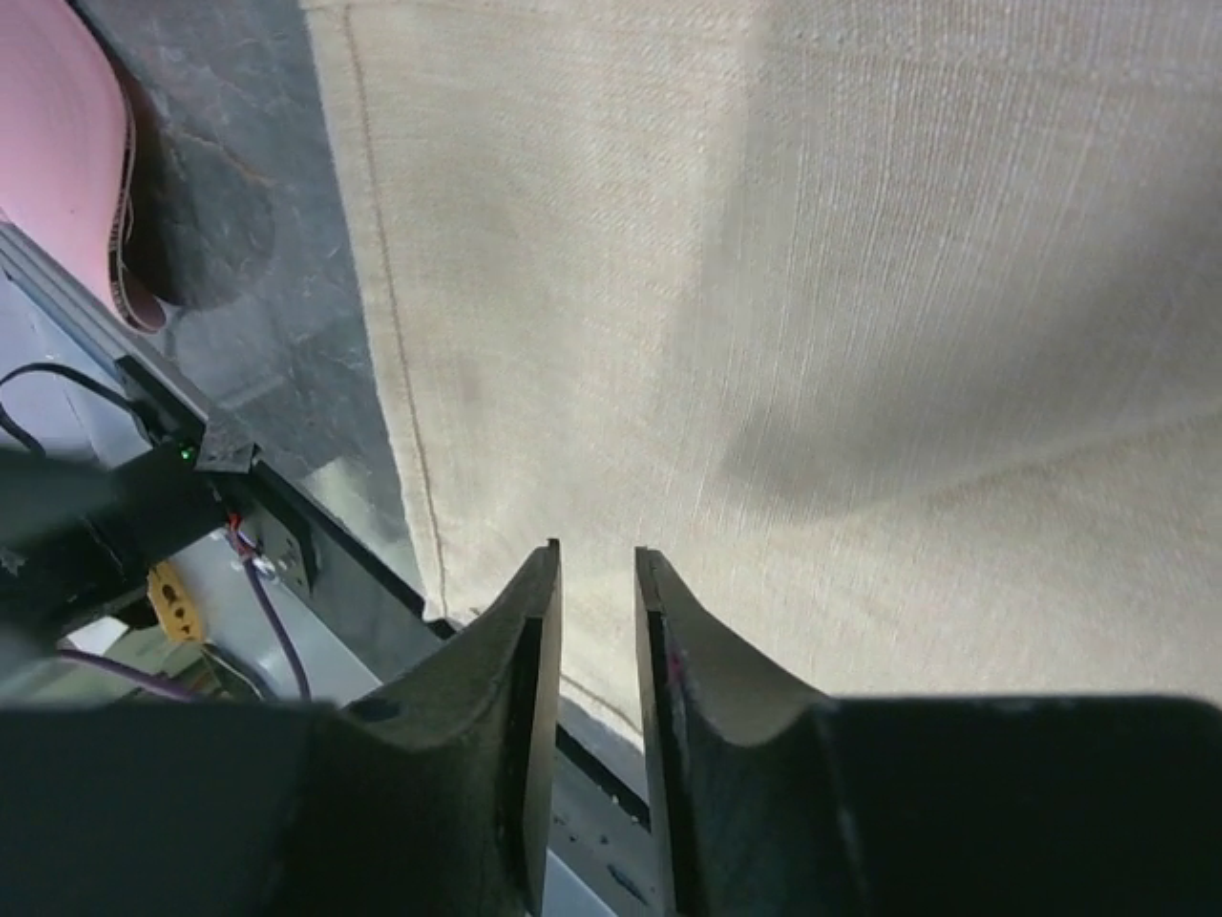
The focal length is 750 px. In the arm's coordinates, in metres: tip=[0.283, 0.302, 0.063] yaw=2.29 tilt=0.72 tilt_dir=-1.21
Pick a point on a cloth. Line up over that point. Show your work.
Cloth: pixel (821, 300)
Where the gripper would land: (730, 450)
Error right in the picture ≈ 0.016 m
Error up in the picture ≈ 0.044 m
Picture right, in the arm's axes = (cos(yaw), sin(yaw)) = (cos(2.29), sin(2.29)) = (-0.659, 0.752)
Picture up, in the arm's axes = (-sin(yaw), cos(yaw)) = (-0.752, -0.659)
Move = error right · picture right + error up · picture up = 0.016 · (-0.659, 0.752) + 0.044 · (-0.752, -0.659) = (-0.044, -0.017) m
Goal = tip + move = (0.283, 0.302) + (-0.044, -0.017) = (0.239, 0.285) m
Distance to move = √((-0.044)² + (-0.017)²) = 0.047 m
Already lined up (within 0.02 m)? 0.047 ≥ 0.02, so no
